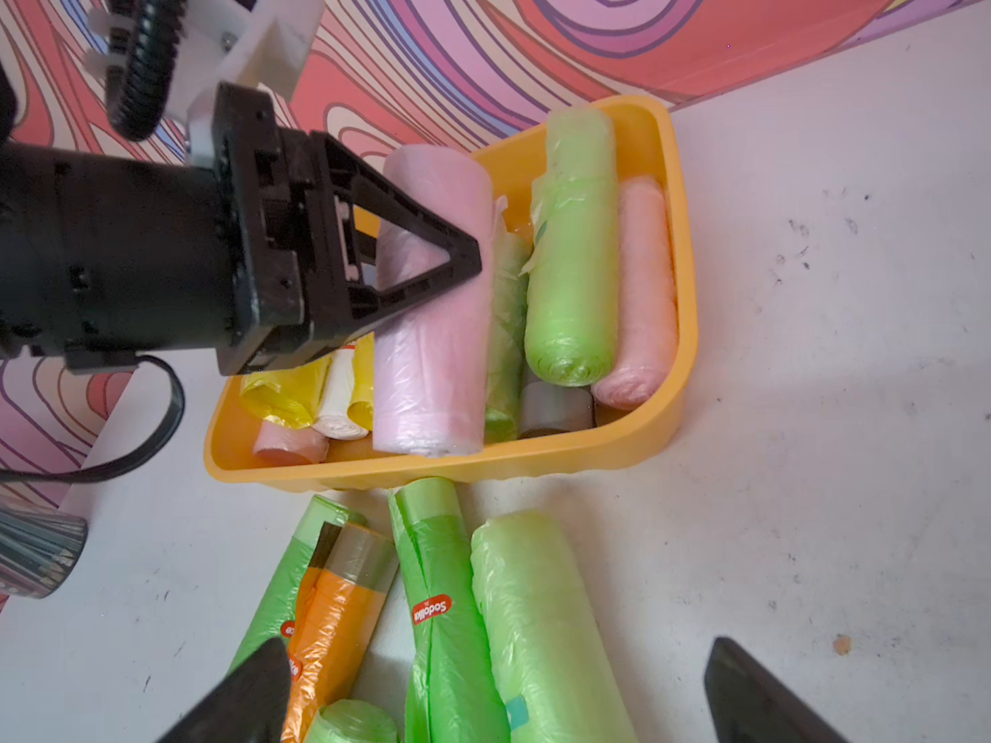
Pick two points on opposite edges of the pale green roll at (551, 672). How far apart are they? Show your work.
Actual size ≈ 5.0 cm
Edges: (499, 691), (605, 654)
Size in pixels = √((605 − 499)² + (691 − 654)²) = 112 px
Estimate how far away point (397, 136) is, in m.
0.501
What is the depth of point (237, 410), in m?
0.372
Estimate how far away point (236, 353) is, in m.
0.166
